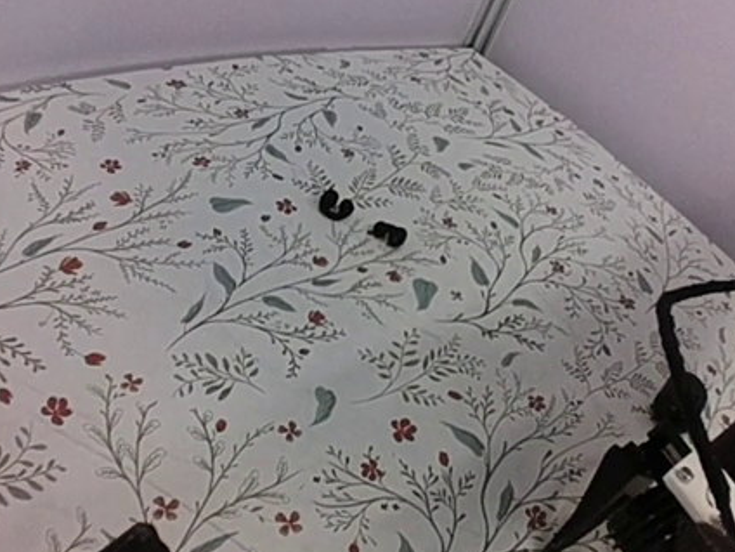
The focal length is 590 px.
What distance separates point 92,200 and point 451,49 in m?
0.60

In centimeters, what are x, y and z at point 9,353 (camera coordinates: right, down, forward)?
(-20.4, 4.4, 29.3)

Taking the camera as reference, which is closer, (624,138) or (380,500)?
(380,500)

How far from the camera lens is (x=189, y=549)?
256 millimetres

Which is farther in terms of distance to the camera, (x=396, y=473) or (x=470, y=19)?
(x=470, y=19)

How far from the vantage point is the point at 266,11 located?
61.6 centimetres

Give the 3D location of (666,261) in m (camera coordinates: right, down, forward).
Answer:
(0.324, -0.015, 0.586)

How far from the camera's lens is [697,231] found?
0.67 m

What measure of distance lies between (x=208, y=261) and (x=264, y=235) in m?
0.05

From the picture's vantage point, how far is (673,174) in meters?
0.73

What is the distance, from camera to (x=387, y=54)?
725mm

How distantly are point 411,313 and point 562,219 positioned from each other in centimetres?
24.3

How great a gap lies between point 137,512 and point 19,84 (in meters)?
0.42

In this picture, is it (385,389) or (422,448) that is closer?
(422,448)

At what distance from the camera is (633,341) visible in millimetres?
470

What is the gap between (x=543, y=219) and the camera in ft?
1.83

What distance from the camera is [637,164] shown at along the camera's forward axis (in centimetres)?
76.7

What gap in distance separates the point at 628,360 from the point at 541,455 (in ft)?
0.48

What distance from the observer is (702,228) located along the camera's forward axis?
2.354 feet

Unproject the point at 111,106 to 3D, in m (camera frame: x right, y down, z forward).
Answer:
(-0.227, -0.146, 0.476)

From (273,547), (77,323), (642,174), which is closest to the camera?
(273,547)

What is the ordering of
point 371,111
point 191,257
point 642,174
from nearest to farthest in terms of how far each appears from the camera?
point 191,257 < point 371,111 < point 642,174

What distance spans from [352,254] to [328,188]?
7.6cm
